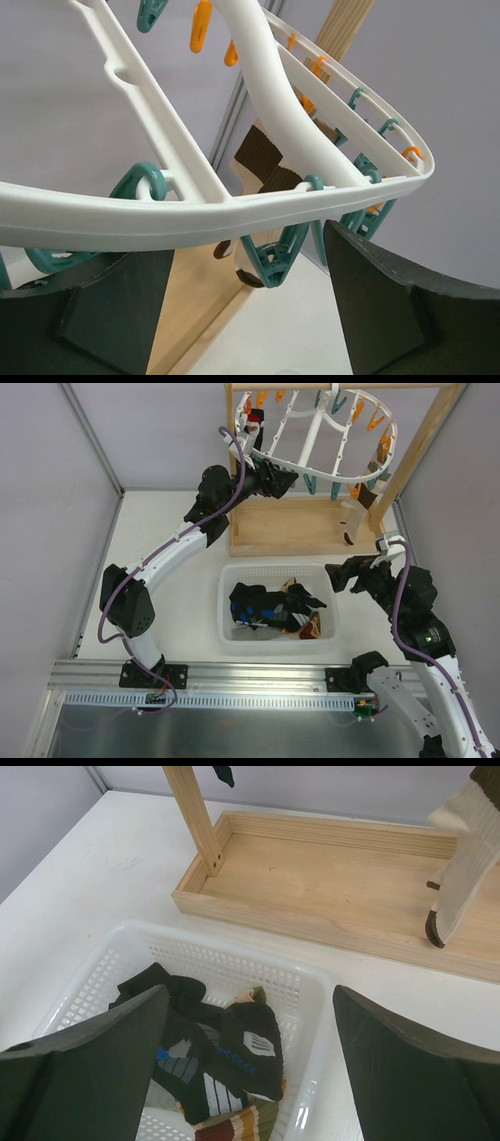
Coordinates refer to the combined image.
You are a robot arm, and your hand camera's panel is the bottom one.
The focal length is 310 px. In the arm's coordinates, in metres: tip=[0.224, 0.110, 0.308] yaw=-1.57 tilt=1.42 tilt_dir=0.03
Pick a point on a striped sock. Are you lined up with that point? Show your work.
Striped sock: at (235, 1128)
Going straight down, the gripper lands at: (290, 1081)
Gap right in the picture: about -0.061 m
Gap up in the picture: about -0.055 m
Picture right, in the arm's axes = (cos(yaw), sin(yaw)) = (cos(-1.57), sin(-1.57)) = (0.001, -1.000)
Picture up, in the arm's axes = (-sin(yaw), cos(yaw)) = (1.000, 0.001)
Move = gap right * picture right + gap up * picture up = -0.061 * (0.001, -1.000) + (-0.055) * (1.000, 0.001) = (-0.055, 0.061) m
New position = tip + move = (0.224, 0.110) + (-0.055, 0.061) = (0.169, 0.171) m
Distance to move = sqrt((-0.055)^2 + 0.061^2) = 0.082 m
Lined up (within 0.02 m)? 0.082 >= 0.02, so no
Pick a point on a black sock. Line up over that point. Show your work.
Black sock: at (235, 1054)
Going straight down, the gripper lands at: (290, 1081)
Gap right in the picture: about -0.049 m
Gap up in the picture: about 0.011 m
Picture right, in the arm's axes = (cos(yaw), sin(yaw)) = (cos(-1.57), sin(-1.57)) = (0.001, -1.000)
Picture up, in the arm's axes = (-sin(yaw), cos(yaw)) = (1.000, 0.001)
Move = gap right * picture right + gap up * picture up = -0.049 * (0.001, -1.000) + 0.011 * (1.000, 0.001) = (0.011, 0.049) m
New position = tip + move = (0.224, 0.110) + (0.011, 0.049) = (0.235, 0.159) m
Distance to move = sqrt(0.011^2 + 0.049^2) = 0.050 m
Already lined up (within 0.02 m)? 0.050 >= 0.02, so no
